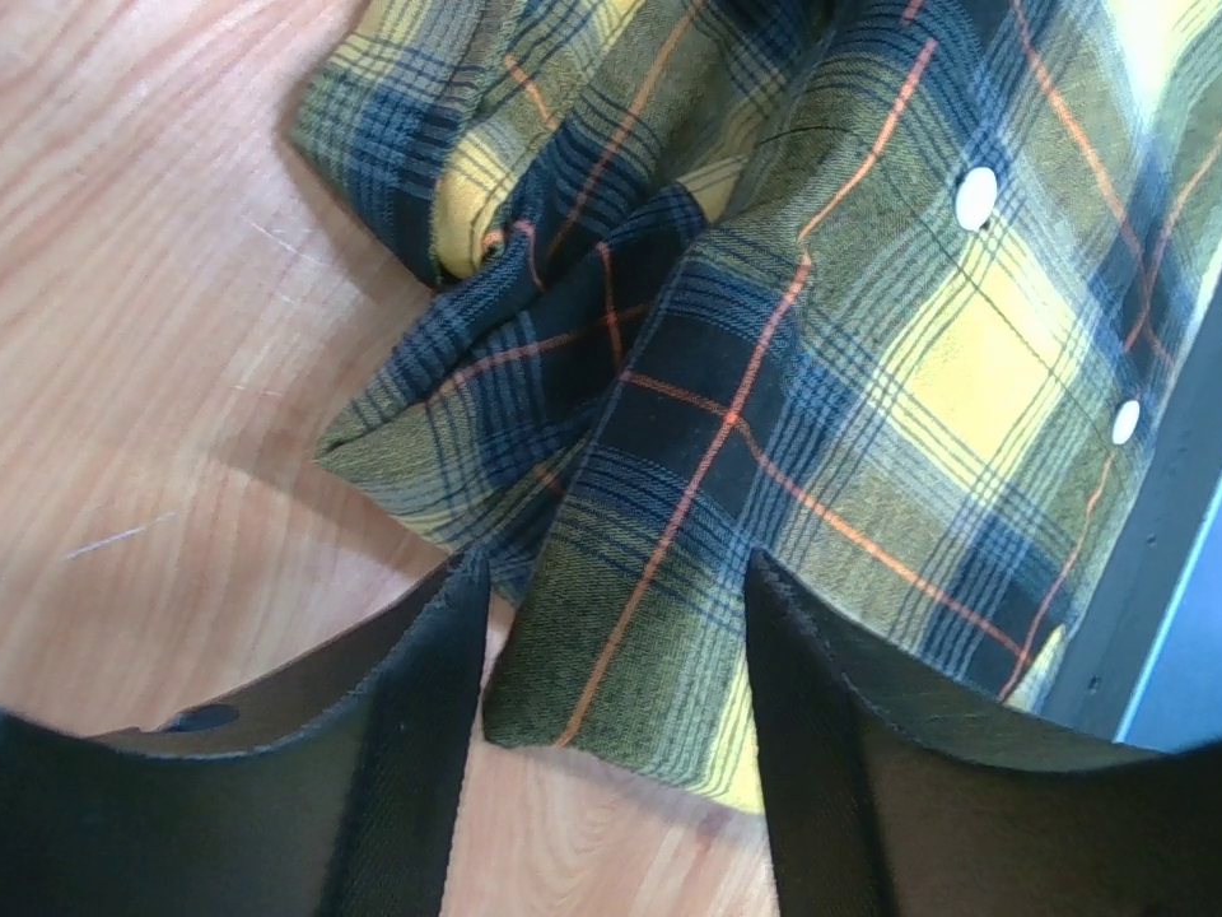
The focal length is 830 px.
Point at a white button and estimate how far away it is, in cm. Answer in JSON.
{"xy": [978, 192], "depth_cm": 17.5}
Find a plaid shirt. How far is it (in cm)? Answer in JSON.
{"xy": [728, 364], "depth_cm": 15.2}
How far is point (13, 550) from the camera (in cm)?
14.9
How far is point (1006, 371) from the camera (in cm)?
19.7
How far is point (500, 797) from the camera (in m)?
0.220
